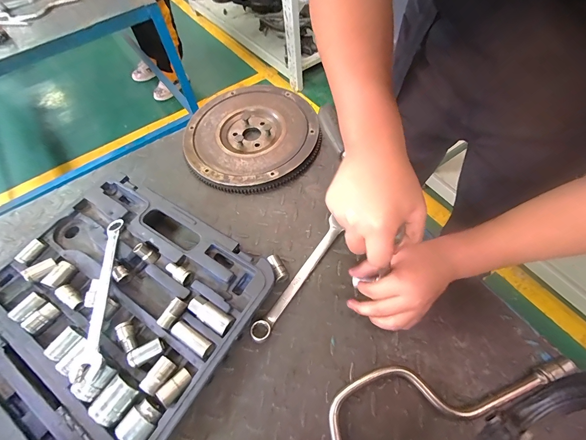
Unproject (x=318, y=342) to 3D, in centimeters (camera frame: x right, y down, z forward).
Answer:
(3.4, 16.6, 38.5)

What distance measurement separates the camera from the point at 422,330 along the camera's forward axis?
386 mm

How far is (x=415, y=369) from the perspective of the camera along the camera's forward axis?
357 mm

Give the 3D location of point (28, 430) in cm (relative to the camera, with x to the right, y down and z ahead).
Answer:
(-31.9, 25.4, 34.4)

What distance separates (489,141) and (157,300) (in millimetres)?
590

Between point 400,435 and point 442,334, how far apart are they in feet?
0.436

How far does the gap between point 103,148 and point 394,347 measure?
173.3 centimetres

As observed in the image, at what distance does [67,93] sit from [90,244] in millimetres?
2189

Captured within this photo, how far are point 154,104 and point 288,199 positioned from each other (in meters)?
1.723

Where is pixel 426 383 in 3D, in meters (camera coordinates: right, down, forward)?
(0.164, 0.202, 0.348)

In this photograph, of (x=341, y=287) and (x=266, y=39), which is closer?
(x=341, y=287)

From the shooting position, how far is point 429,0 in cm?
43.2

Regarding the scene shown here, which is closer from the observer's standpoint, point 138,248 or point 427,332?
point 427,332

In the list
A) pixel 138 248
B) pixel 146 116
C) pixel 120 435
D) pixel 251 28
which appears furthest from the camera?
pixel 251 28

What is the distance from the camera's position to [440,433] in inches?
12.64

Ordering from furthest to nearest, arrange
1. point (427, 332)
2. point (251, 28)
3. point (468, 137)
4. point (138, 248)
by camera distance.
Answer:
point (251, 28) > point (468, 137) > point (138, 248) > point (427, 332)

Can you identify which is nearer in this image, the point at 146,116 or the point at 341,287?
the point at 341,287

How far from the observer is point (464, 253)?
0.351 metres

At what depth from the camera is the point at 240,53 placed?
2127 mm

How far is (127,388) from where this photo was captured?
1.121 feet

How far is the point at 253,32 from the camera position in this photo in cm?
197.4

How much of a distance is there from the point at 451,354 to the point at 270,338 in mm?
236

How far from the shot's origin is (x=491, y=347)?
1.209 ft
